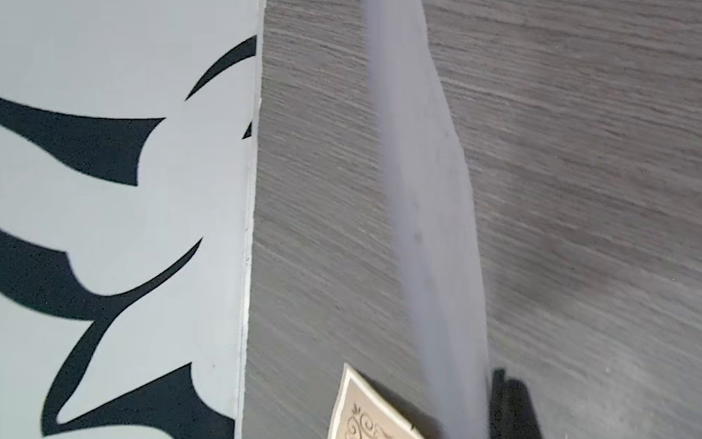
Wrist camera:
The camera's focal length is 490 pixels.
Need depth of the spot at pixel 522,353 from the camera. (Unit: centimetres) 19.7 centimetres.
closest to cam between the spot at pixel 568,271 and the spot at pixel 316,404? The spot at pixel 568,271.
What's the depth of the spot at pixel 466,113 in this frame (centimetres)? 18.9 centimetres.
In this picture, how far from the camera is the spot at pixel 339,301 (centimetres)? 26.8 centimetres.
